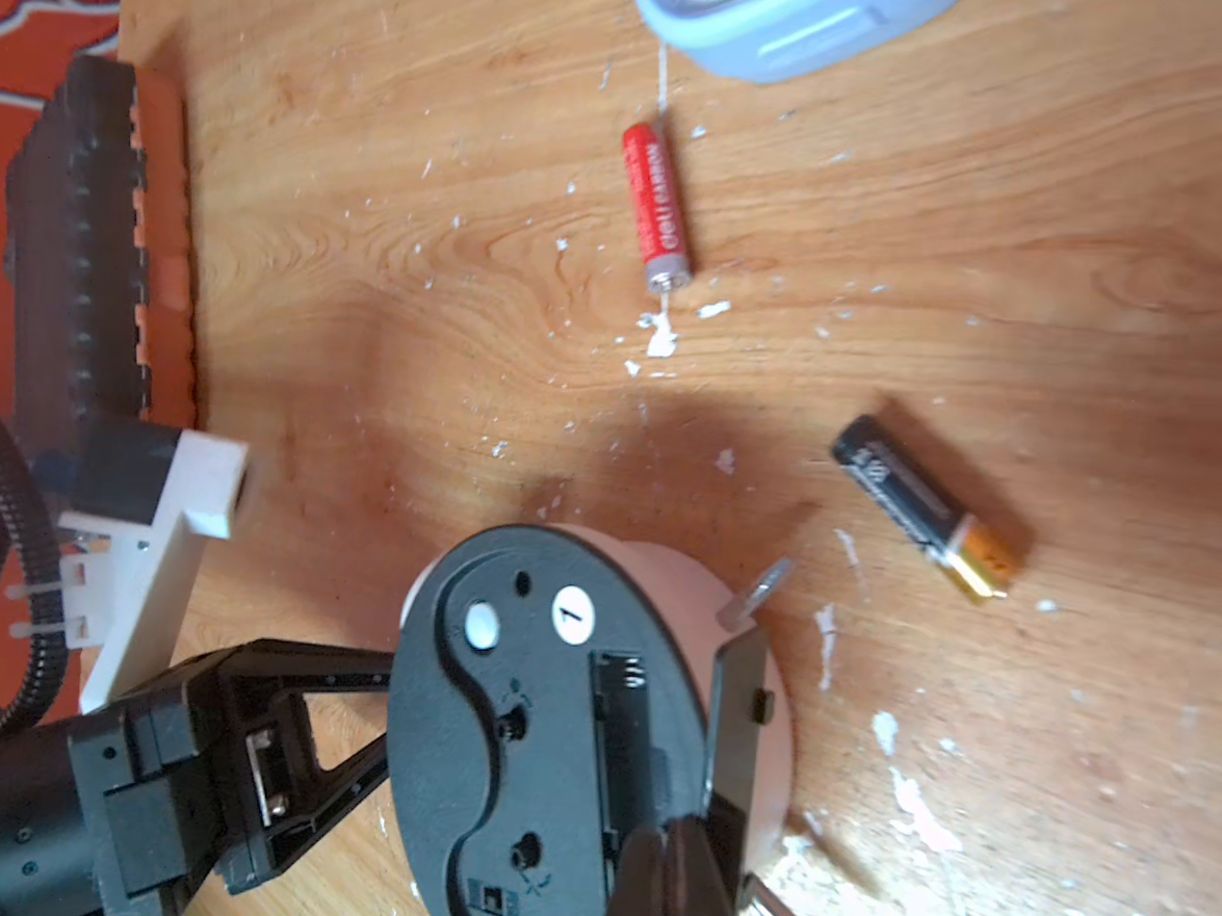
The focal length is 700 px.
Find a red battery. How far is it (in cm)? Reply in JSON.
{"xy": [651, 178], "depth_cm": 21.2}
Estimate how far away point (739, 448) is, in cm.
20.5
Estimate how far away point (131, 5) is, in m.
0.528
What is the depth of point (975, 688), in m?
0.165
